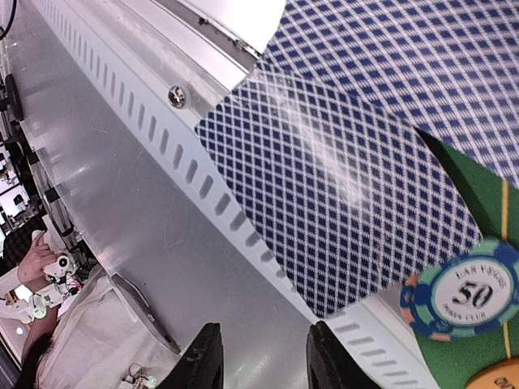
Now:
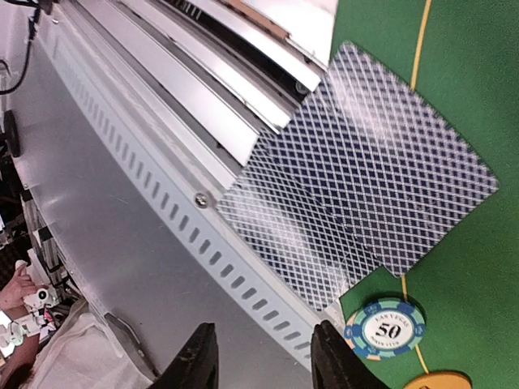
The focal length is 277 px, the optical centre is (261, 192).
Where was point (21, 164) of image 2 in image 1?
[26, 127]
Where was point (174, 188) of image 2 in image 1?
[147, 92]
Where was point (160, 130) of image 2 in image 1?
[129, 19]
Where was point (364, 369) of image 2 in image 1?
on the gripper
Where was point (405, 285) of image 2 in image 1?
[506, 215]
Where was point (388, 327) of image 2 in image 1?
[473, 289]
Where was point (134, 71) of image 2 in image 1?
out of view
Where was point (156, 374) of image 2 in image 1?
[169, 340]
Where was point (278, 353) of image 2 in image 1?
[298, 324]
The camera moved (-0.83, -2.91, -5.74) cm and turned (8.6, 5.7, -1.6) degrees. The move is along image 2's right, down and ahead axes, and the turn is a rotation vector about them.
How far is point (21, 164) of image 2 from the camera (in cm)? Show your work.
In image 1: (26, 127)
Lens distortion: too large to triangulate
Depth by eye ≈ 47.5 cm
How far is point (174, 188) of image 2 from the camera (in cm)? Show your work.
In image 1: (147, 92)
Lens distortion: too large to triangulate
Depth by eye ≈ 18.1 cm
